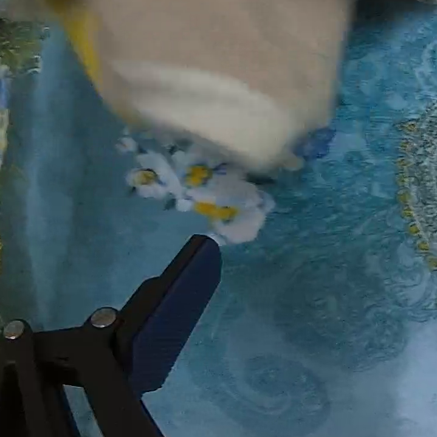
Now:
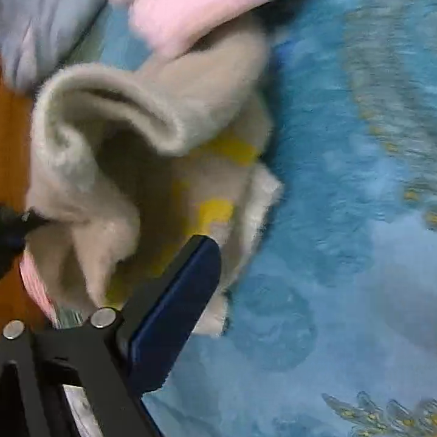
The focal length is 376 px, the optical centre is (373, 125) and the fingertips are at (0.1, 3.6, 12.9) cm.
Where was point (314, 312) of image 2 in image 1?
[330, 391]
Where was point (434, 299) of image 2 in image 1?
out of view
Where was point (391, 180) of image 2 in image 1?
[430, 289]
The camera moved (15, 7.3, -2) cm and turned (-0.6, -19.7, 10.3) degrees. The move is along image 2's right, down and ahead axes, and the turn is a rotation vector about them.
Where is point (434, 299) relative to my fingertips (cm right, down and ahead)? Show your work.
Same point in image 1: out of view, so can't triangulate
Estimated depth ≈ 24.5 cm
Right of the camera ≈ 4.3 cm
Down from the camera ≈ 12.3 cm
From the fingertips = (right, down, depth) − fingertips = (4.3, 12.3, 24.5) − (0.1, 3.6, 12.9) = (4.2, 8.7, 11.6) cm
If I closed now, would that point be between the fingertips? no
